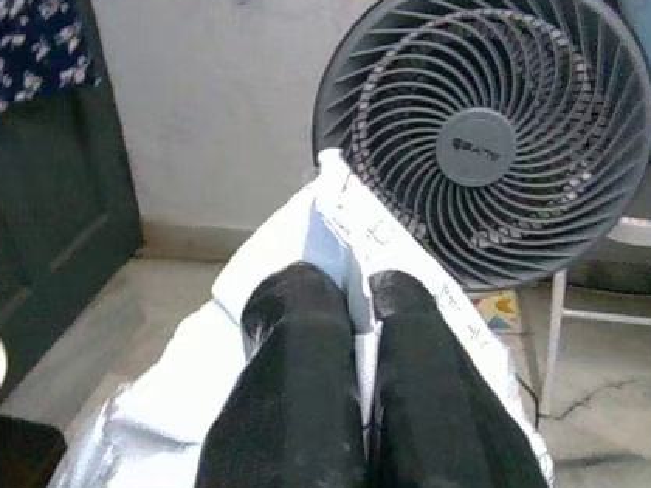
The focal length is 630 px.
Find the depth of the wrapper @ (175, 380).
10.4 centimetres
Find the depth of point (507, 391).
11.7 centimetres
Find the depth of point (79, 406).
112.5 centimetres
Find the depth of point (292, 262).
10.2 centimetres
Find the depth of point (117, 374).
119.0 centimetres
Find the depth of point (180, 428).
10.0 centimetres
